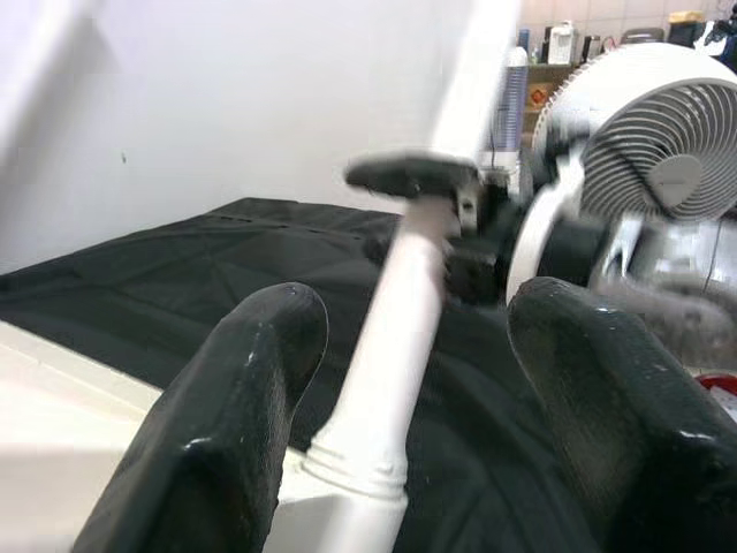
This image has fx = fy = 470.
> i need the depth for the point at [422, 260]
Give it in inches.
About 9.3 in.
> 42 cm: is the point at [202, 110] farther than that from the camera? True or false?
True.
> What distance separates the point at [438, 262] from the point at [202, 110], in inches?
About 19.9 in.
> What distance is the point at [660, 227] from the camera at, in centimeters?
About 20.6 cm.
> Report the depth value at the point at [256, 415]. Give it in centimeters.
About 6.2 cm.
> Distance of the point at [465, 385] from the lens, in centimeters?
About 32.0 cm.
